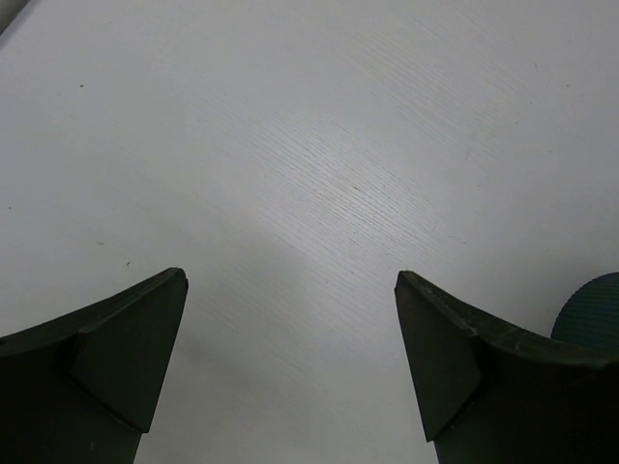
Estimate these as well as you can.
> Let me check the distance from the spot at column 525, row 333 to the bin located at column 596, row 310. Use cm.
29.7
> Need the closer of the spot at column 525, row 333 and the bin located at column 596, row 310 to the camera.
spot at column 525, row 333
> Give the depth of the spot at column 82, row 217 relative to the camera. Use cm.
30.6
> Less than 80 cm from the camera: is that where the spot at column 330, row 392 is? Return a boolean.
true
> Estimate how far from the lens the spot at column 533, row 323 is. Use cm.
34.4
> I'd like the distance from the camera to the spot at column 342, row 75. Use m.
0.336
